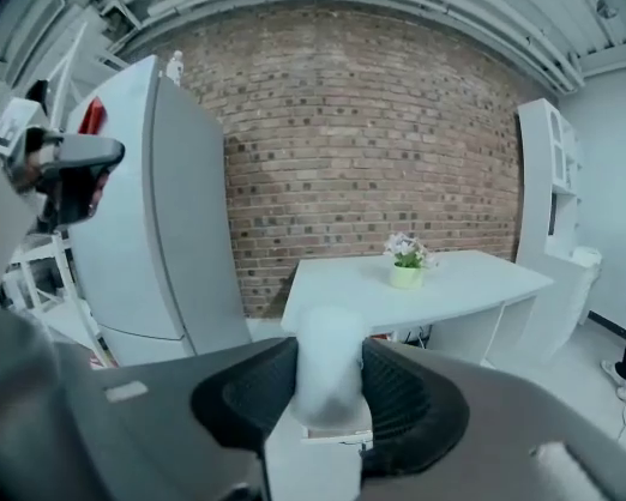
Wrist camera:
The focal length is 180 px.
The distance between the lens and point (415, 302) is 49.3 centimetres.
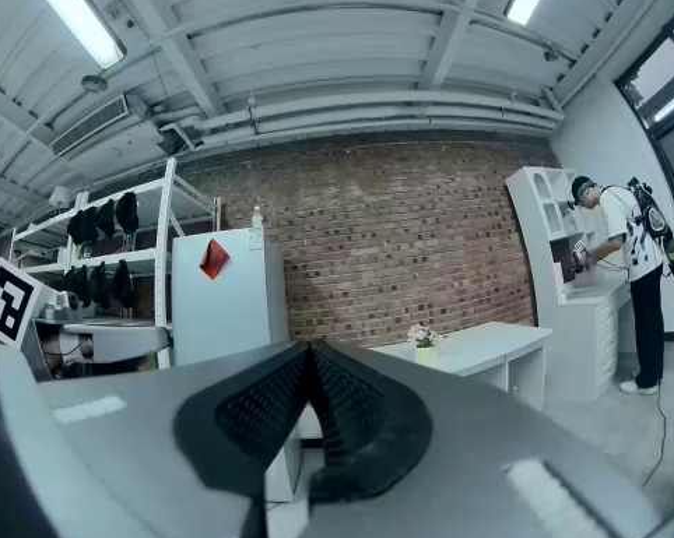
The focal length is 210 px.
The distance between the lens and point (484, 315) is 152.8 centimetres.
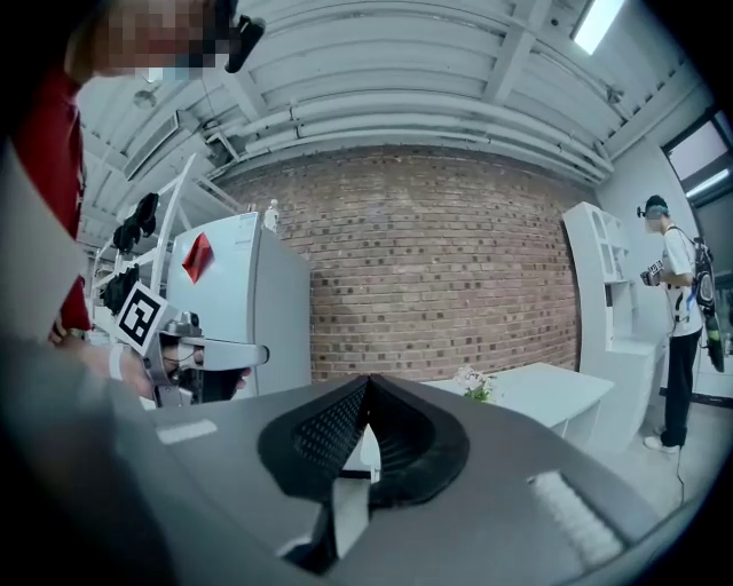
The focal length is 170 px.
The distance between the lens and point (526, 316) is 93.1 centimetres.
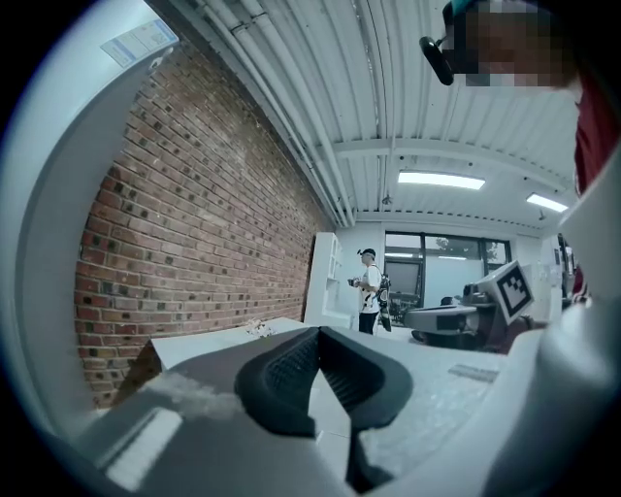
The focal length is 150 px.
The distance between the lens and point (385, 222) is 294.1 centimetres.
